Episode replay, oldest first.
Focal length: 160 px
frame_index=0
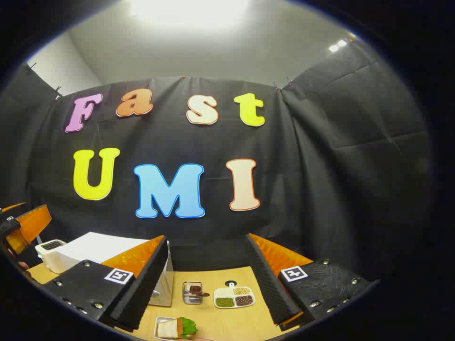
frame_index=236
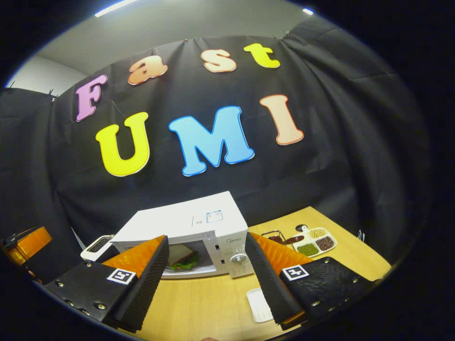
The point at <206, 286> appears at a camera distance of 35.0 centimetres.
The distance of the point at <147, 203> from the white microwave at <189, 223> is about 37.0 centimetres.
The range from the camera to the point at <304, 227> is 53.2 centimetres.
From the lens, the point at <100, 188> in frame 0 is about 55.1 centimetres away.
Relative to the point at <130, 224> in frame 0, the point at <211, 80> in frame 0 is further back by 26.9 centimetres.
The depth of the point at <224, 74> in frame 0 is 105.8 centimetres.
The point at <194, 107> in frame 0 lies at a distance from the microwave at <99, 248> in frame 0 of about 91.9 centimetres.
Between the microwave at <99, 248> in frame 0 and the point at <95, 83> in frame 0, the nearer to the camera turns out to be the microwave at <99, 248> in frame 0.
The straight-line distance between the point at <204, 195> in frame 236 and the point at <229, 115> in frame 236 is 43.7 centimetres.
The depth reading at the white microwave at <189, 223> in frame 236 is 39.3 centimetres.
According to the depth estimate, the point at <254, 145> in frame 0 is 84.9 centimetres from the camera.
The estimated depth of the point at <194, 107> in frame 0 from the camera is 78.5 centimetres.
